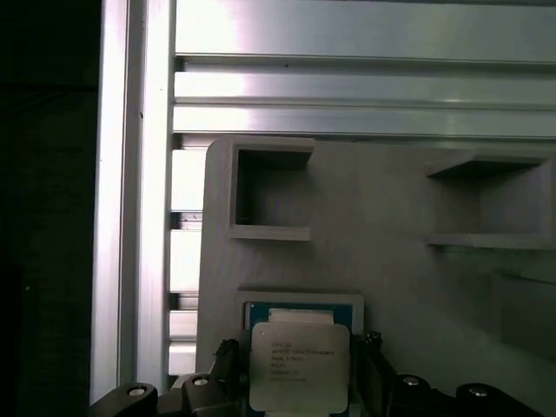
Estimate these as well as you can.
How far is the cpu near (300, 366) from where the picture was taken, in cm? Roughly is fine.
15 centimetres.
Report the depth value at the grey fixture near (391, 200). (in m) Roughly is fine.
0.17 metres.
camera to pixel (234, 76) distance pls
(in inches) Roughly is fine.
7 inches.
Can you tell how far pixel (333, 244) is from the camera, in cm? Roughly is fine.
17 centimetres.
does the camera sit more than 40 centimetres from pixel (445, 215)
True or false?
False.
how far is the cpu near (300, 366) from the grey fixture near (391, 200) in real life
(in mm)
87 millimetres.
